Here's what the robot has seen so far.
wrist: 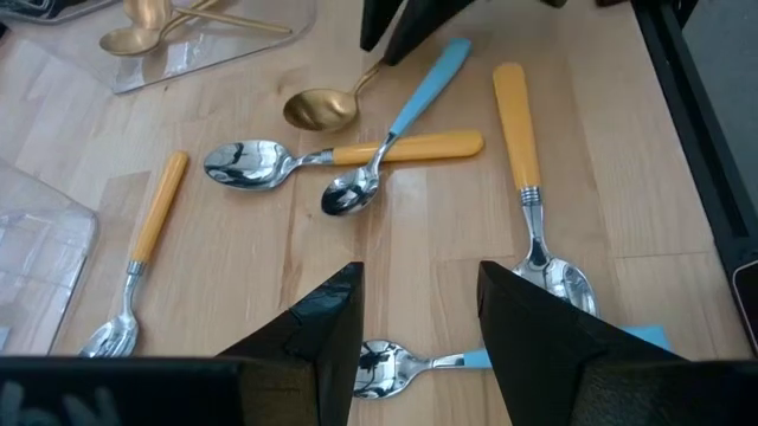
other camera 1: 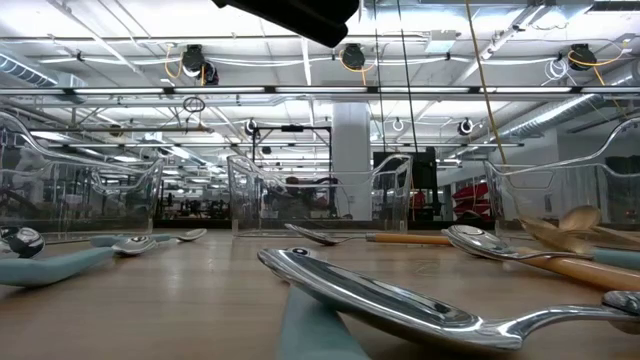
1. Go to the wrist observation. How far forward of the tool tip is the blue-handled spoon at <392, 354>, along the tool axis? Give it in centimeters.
6.5 centimetres.
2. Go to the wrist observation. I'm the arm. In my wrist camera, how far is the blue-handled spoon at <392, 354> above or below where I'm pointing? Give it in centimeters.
7.9 centimetres down.
